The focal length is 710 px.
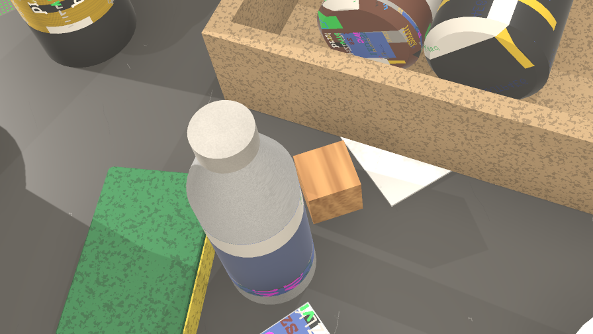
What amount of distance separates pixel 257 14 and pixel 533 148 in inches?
7.86

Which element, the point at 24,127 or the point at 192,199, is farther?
the point at 24,127

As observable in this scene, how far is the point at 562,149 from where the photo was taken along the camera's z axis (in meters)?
0.388

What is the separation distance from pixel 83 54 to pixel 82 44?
11 mm

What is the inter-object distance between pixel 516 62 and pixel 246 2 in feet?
0.564

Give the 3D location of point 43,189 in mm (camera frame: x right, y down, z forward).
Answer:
(-175, 15, 487)

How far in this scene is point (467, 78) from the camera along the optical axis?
45.5 cm

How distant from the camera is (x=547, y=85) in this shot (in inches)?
18.77

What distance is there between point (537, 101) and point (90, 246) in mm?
302

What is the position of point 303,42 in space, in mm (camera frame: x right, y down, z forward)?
(4, -75, 426)

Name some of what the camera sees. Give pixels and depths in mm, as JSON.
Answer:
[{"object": "block", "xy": [329, 181], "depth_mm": 427}, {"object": "bottle", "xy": [249, 204], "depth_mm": 326}]

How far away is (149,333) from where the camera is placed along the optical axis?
39.5 cm

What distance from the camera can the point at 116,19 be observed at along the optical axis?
52.0 centimetres

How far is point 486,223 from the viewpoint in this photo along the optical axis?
0.438 meters

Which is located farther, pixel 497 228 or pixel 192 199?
pixel 497 228

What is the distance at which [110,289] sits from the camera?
41.0 cm

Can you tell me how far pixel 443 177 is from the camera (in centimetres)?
45.7
